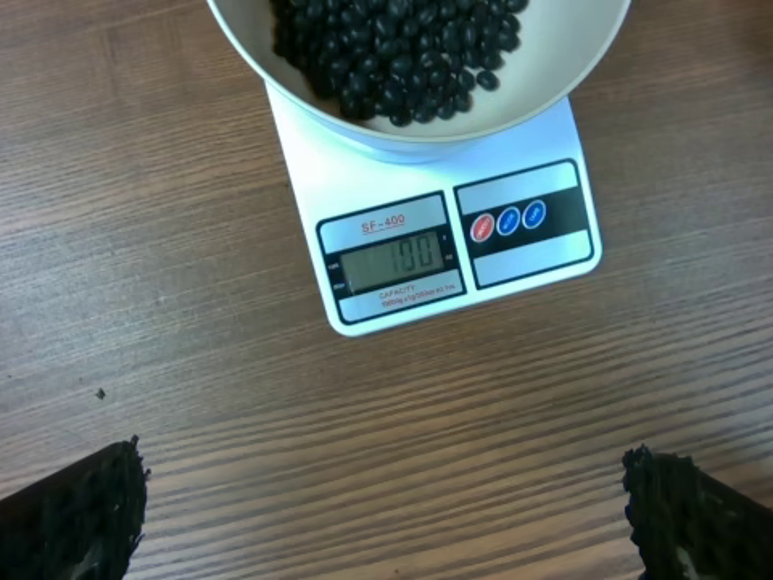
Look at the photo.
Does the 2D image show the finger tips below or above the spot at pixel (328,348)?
In the 2D image, the finger tips are below the spot at pixel (328,348).

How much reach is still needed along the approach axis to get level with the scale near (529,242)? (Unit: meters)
Looks like 0.190 meters.

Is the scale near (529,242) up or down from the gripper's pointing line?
You'd move down.

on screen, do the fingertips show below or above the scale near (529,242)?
The fingertips appear below the scale near (529,242) in the camera image.

